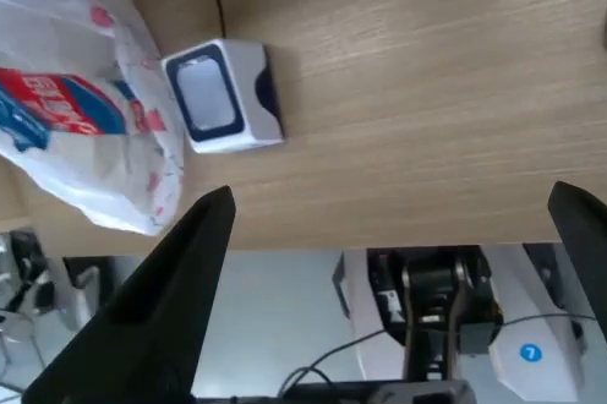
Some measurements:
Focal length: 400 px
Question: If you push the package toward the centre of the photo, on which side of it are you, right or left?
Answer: left

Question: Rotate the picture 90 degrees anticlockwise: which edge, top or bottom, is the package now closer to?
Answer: bottom

